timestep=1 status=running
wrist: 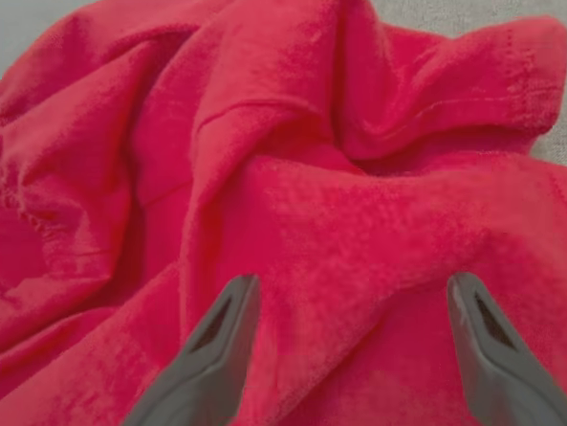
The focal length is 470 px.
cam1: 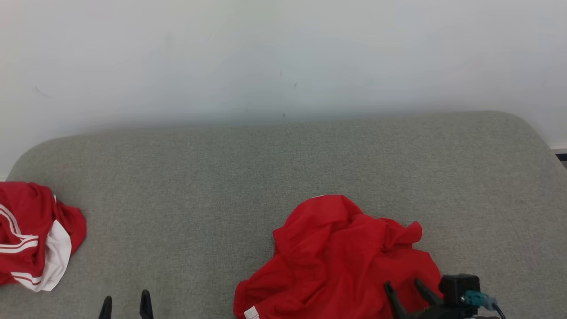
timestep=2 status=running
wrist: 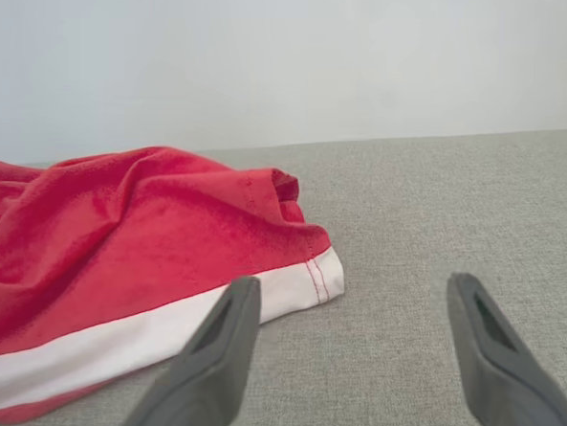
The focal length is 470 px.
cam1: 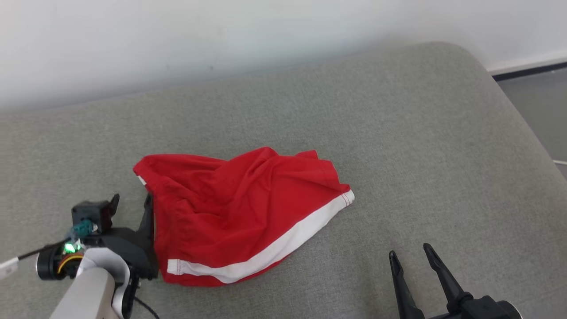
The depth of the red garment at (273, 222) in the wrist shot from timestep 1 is 13.5 cm.
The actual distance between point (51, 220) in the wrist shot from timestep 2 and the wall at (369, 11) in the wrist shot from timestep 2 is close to 45.6 cm.
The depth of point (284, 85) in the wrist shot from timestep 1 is 14.1 cm.
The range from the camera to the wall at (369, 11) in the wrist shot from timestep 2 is 58.7 cm.
